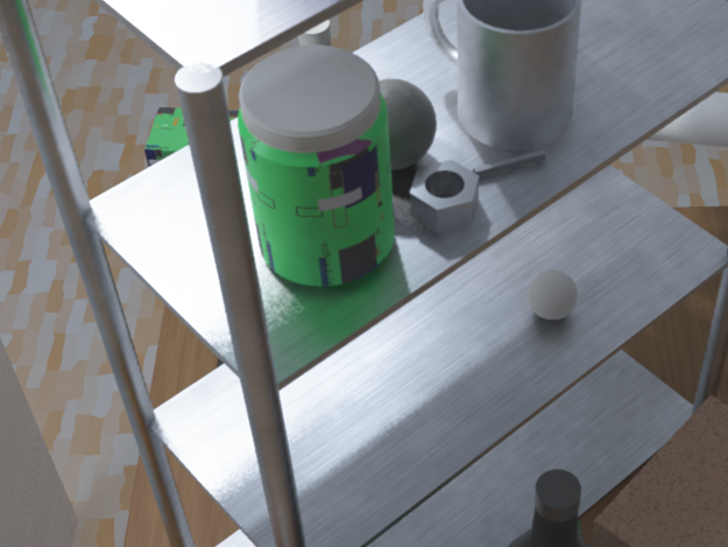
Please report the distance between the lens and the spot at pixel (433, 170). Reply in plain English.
About 79.8 cm.
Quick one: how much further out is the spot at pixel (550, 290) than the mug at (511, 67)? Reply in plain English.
By about 21.6 cm.
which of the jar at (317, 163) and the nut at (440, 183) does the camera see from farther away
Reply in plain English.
The nut is deeper.
